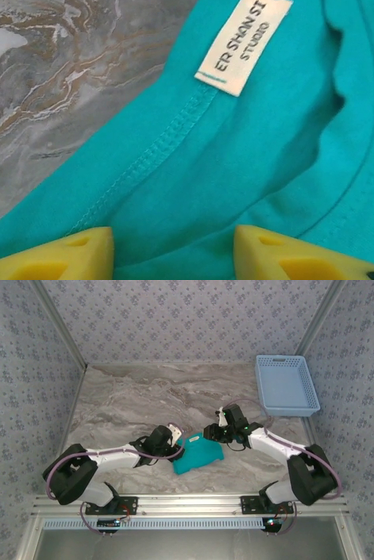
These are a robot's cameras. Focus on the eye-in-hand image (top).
Which way is the t-shirt at column 266, row 175, left or right of the gripper jaws? Answer in JSON. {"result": "right"}
Along the gripper's forward direction, how far do the fingertips have left to the small white fabric tag at column 243, row 34? Give it in mm. No need to be exact. Answer in JSON. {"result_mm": 38}
What lateral offset do the fingertips have to make up to be aligned with the small white fabric tag at column 243, row 34? Give it in mm. No need to be exact. Answer in JSON. Positive means left. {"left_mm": -23}
Compute the depth of the t-shirt at column 266, row 175 in camera coordinates. Give it in mm. No need to be exact. Answer in JSON. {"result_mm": 98}
